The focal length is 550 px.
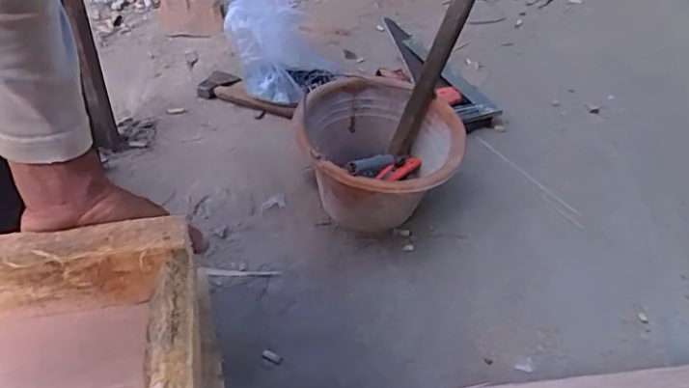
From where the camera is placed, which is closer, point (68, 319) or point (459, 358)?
point (68, 319)

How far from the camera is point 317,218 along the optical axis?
89.2 cm

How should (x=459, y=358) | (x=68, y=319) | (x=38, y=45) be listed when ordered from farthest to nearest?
(x=459, y=358) → (x=68, y=319) → (x=38, y=45)

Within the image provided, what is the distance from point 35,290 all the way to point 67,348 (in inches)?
2.04

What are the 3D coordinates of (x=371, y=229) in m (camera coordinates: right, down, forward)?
(0.043, 0.057, 0.896)

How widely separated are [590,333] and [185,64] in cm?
90.4

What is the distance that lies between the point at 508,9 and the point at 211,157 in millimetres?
990

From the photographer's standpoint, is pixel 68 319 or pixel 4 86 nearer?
pixel 4 86

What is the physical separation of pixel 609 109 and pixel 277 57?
696 mm

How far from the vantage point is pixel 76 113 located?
1.390 ft

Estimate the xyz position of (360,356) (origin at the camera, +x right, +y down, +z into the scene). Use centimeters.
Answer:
(2.0, 20.6, 69.9)

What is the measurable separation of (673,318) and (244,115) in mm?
790

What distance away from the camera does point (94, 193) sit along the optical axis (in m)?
0.447

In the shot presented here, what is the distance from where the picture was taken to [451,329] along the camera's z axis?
29.80 inches

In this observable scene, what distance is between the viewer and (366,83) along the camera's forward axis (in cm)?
91.2

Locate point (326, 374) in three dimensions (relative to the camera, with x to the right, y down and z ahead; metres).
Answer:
(-0.022, 0.223, 0.683)

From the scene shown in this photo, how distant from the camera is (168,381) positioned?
35.3 cm

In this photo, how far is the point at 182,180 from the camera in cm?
92.6

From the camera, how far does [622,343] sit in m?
0.778

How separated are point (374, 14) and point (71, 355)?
1151 mm

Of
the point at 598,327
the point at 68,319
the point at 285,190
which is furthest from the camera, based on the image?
the point at 285,190

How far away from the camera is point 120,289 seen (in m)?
0.450
